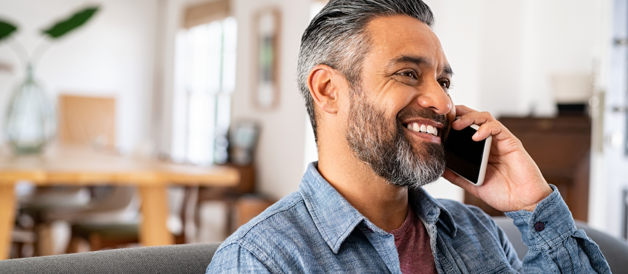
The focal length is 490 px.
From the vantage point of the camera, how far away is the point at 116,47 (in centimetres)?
755

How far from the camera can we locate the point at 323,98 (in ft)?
3.60

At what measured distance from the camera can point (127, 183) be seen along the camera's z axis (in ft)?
7.64

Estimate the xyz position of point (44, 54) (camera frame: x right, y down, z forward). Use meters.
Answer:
(-3.89, -1.19, 7.01)

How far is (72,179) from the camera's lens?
6.78ft

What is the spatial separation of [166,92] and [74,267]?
22.7 ft

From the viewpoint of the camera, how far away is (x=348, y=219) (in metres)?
0.95

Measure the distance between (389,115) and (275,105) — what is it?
418 cm

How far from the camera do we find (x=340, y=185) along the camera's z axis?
3.47 feet

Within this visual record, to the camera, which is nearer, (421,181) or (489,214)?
(421,181)

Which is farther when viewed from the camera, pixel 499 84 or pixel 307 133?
pixel 307 133

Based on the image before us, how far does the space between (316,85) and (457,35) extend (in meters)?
2.51

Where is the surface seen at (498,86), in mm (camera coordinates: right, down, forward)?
(1291, -352, 3396)

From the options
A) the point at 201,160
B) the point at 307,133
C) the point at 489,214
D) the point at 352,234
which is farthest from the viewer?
the point at 201,160

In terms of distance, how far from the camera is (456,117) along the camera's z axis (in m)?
1.18

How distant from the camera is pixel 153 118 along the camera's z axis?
792 cm

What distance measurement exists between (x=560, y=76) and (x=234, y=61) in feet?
13.2

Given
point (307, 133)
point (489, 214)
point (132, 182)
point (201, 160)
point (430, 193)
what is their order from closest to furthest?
1. point (132, 182)
2. point (489, 214)
3. point (430, 193)
4. point (307, 133)
5. point (201, 160)

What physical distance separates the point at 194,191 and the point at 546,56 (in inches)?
127

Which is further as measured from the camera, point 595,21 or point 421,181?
point 595,21

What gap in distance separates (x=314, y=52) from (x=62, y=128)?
7368 millimetres

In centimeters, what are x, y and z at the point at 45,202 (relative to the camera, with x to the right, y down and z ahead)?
(-187, 46, 338)

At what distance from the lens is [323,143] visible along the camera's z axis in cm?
111
